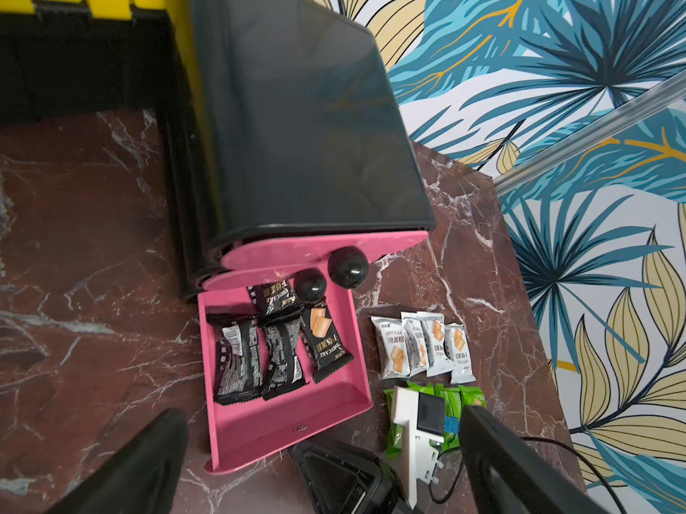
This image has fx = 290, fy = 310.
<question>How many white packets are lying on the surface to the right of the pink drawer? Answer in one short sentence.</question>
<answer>There are four white packets.</answer>
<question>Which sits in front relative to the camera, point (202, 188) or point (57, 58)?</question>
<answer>point (202, 188)</answer>
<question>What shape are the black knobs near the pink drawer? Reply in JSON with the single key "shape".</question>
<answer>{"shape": "round"}</answer>
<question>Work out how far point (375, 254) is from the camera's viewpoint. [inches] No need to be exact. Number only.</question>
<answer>10</answer>
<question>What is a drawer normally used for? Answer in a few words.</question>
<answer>storing things</answer>
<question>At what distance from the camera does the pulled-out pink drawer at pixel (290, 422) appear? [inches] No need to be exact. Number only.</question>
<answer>12</answer>
